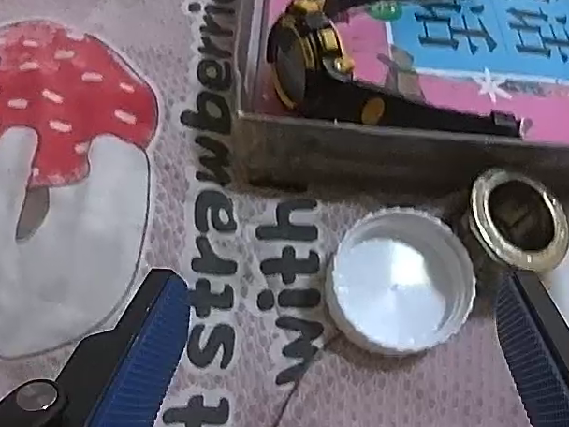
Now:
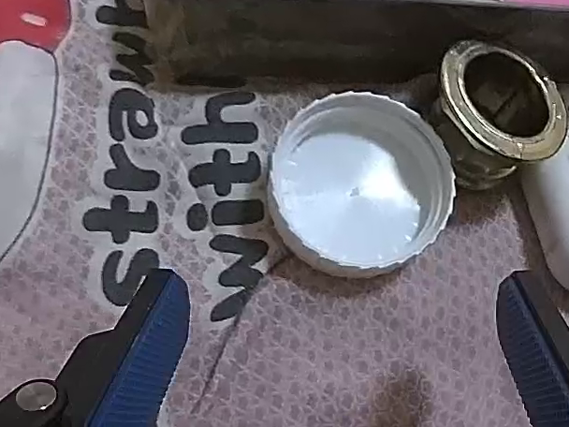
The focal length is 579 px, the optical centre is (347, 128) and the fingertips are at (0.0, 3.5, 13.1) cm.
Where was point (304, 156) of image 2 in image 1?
[355, 256]
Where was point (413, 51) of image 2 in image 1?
[447, 173]
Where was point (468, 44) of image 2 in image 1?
[493, 172]
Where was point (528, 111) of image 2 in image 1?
[538, 230]
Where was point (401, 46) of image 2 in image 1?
[437, 168]
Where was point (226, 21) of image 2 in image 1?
[300, 143]
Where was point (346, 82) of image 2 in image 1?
[390, 193]
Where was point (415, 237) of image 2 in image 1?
[441, 326]
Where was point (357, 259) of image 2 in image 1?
[393, 341]
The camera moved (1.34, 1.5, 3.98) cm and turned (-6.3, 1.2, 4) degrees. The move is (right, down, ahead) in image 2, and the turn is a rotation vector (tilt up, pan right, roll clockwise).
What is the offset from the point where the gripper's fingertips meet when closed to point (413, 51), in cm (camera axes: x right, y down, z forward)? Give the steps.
Same point in image 1: (447, 173)
Lens distortion: small
Without the rotation = (447, 173) rotated by (6.3, -1.2, -4) degrees = (435, 103)
Disparity in y = 103 − 51 = 52 px
Pixels from centre = 103 − 128 = -25 px
Depth = (focal length × move down − pixels from centre × move ahead) ÷ disparity = (579 × 1.5 − (-25) × 3.98) ÷ 52 = (868.5 − (-99.5)) ÷ 52 = 968 ÷ 52 = 18.6 cm
Right of the camera = (x − centre x) × depth ÷ focal length = (413 − 347) × 18.6 ÷ 579 = 2.1 cm
Down from the camera = (y − centre y) × depth ÷ focal length = (51 − 128) × 18.6 ÷ 579 = -2.5 cm
Offset = (right, down, depth) − fingertips = (2.1, -2.5, 18.6) − (0.0, 3.5, 13.1) = (2.1, -6.0, 5.5) cm
Would the fingertips close on that exact spot? no
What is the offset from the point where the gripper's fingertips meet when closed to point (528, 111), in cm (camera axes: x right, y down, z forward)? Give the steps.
Same point in image 1: (538, 230)
Lens distortion: too large to triangulate
Depth ≈ 17.0 cm
Right of the camera ≈ 5.5 cm
Down from the camera ≈ -0.5 cm
Offset = (right, down, depth) − fingertips = (5.5, -0.5, 17.0) − (0.0, 3.5, 13.1) = (5.5, -4.0, 3.9) cm
Would the fingertips close on that exact spot? no
